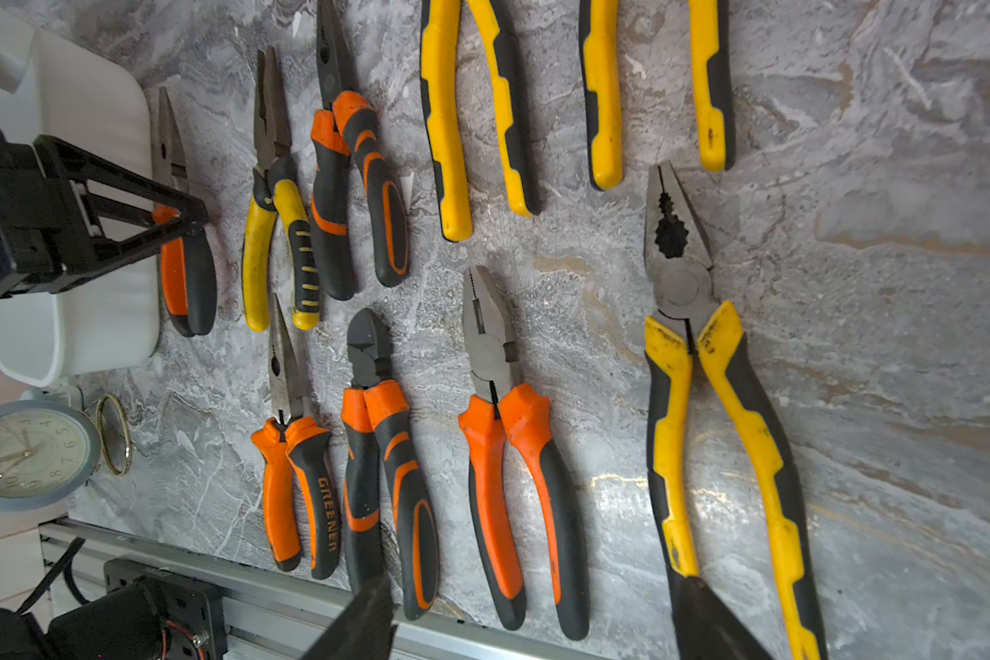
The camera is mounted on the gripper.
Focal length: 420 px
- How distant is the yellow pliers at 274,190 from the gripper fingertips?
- Around 10.7 inches, I'd say.
